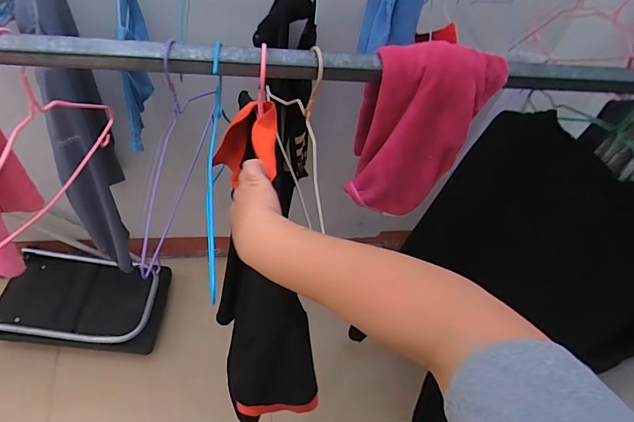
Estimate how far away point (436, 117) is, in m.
0.525
